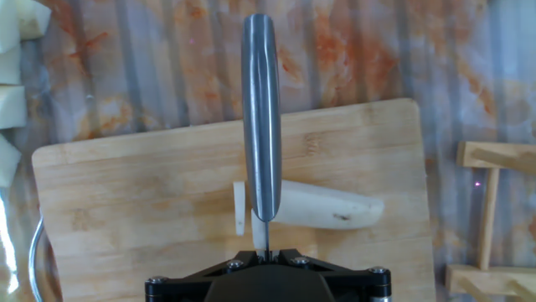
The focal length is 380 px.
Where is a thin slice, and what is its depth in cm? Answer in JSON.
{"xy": [239, 184], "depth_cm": 32.2}
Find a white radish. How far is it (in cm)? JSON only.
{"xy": [13, 113], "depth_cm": 32.6}
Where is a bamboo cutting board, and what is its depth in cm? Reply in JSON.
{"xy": [135, 189], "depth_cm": 33.1}
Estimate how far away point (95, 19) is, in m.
0.333
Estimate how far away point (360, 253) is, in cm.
33.5
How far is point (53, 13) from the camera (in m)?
0.333
